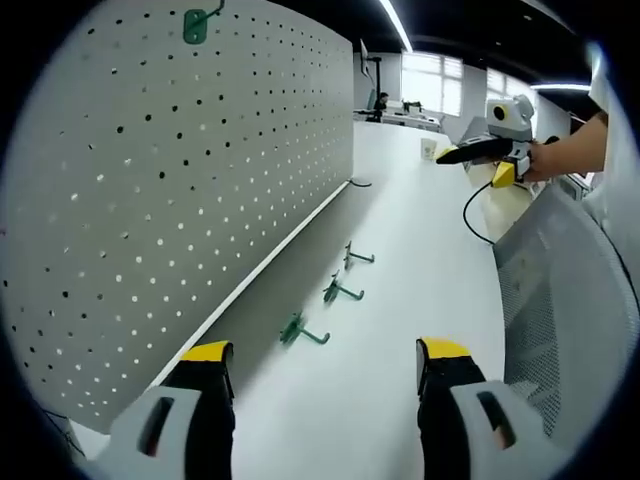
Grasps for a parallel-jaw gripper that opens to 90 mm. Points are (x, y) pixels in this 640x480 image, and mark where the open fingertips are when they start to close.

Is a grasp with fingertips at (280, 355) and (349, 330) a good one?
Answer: No

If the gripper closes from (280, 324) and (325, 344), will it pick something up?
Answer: Yes

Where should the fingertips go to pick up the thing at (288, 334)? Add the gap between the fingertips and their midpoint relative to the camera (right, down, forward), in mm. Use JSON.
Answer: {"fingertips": [[260, 345], [327, 320]], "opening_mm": 80, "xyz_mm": [-32, 97, 215]}

